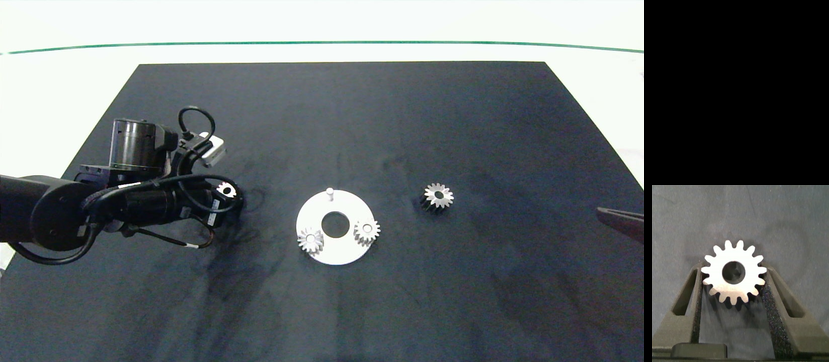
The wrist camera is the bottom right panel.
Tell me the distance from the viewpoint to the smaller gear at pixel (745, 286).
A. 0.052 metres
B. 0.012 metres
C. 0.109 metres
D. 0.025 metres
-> C
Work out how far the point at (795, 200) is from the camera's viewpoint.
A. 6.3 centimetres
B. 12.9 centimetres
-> B
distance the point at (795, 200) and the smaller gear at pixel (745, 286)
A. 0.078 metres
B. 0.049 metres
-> A
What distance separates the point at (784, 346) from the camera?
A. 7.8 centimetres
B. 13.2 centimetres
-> A
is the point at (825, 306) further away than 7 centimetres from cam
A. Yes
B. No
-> A
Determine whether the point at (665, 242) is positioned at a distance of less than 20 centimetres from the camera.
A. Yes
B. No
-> A
